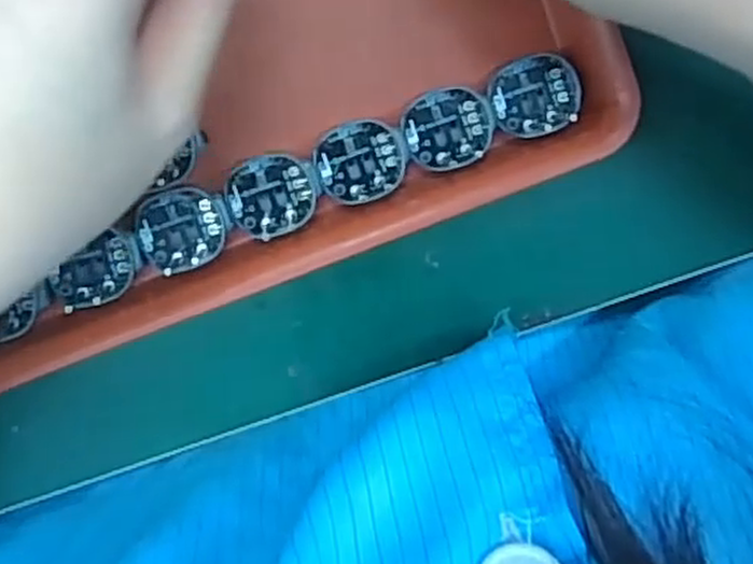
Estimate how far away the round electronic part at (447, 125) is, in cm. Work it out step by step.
Edges: (400, 129), (495, 129)
Actual size ≈ 3.0 cm
Size in pixels = 495 - 400 = 95 px
Focal length ≈ 840 px
Distance from the camera = focal length * actual size / size in pixels = 840 * 3.0 / 95 = 26.5 cm
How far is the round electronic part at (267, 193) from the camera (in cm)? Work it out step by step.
Edges: (225, 197), (319, 197)
Actual size ≈ 2.9 cm
Size in pixels = 319 - 225 = 94 px
Distance from the camera = focal length * actual size / size in pixels = 840 * 2.9 / 94 = 25.9 cm
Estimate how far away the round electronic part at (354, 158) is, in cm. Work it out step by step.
Edges: (312, 163), (407, 163)
Actual size ≈ 2.9 cm
Size in pixels = 407 - 312 = 95 px
Distance from the camera = focal length * actual size / size in pixels = 840 * 2.9 / 95 = 25.6 cm
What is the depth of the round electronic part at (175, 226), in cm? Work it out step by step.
Edges: (133, 228), (229, 228)
Actual size ≈ 3.0 cm
Size in pixels = 229 - 133 = 96 px
Distance from the camera = focal length * actual size / size in pixels = 840 * 3.0 / 96 = 26.2 cm
